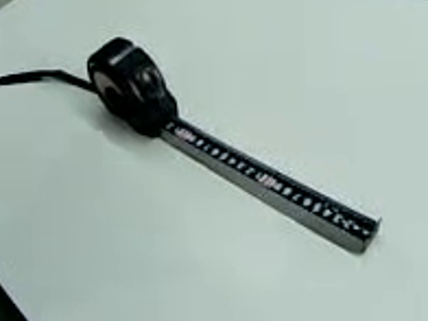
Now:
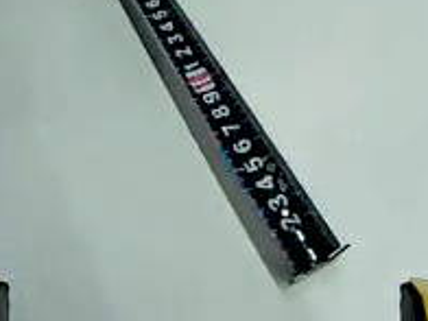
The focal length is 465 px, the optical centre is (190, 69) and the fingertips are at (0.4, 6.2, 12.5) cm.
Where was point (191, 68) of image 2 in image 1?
[259, 177]
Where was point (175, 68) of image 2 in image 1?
[252, 180]
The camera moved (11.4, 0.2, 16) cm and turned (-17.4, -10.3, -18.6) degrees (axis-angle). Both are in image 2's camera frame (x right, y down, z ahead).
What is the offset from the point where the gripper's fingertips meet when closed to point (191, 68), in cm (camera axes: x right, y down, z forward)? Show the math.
In image 1: (259, 177)
Lens distortion: small
Without the rotation = (259, 177) rotated by (17.4, 10.3, 18.6) degrees = (327, 67)
Disparity in x = 327 - 191 = 136 px
Pixels from centre = 327 - 190 = 137 px
Depth = (focal length · move right - pixels from centre · move ahead) / disparity = (465 · 11.4 - 137 · 16) / 136 = (5301 - 2192) / 136 = 3109 / 136 = 22.9 cm
Right of the camera = (x - centre x) · depth / focal length = (191 - 190) · 22.9 / 465 = 0.0 cm
Down from the camera = (y - centre y) · depth / focal length = (68 - 69) · 22.9 / 465 = 0.0 cm
From the fingertips = (right, down, depth) - fingertips = (0.0, 0.0, 22.9) - (0.4, 6.2, 12.5) = (-0.4, -6.2, 10.4) cm
Between the fingers? no
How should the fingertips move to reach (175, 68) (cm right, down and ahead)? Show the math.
In image 1: (252, 180)
Lens distortion: small
Without the rotation = (252, 180) rotated by (17.4, 10.3, 18.6) degrees = (319, 68)
Disparity in x = 319 - 175 = 144 px
Pixels from centre = 319 - 190 = 129 px
Depth = (focal length · move right - pixels from centre · move ahead) / disparity = (465 · 11.4 - 129 · 16) / 144 = (5301 - 2064) / 144 = 3237 / 144 = 22.5 cm
Right of the camera = (x - centre x) · depth / focal length = (175 - 190) · 22.5 / 465 = -0.7 cm
Down from the camera = (y - centre y) · depth / focal length = (68 - 69) · 22.5 / 465 = 0.0 cm
From the fingertips = (right, down, depth) - fingertips = (-0.7, 0.0, 22.5) - (0.4, 6.2, 12.5) = (-1.1, -6.2, 10.0) cm
Between the fingers? no
